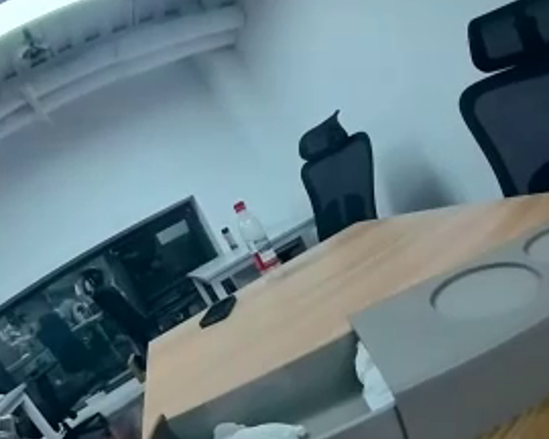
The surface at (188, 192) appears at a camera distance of 2.80 metres.
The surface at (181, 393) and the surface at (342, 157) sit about 1.36 metres from each other.
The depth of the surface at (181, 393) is 0.39 metres.
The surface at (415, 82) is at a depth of 1.49 metres.
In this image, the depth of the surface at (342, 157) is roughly 1.54 metres.
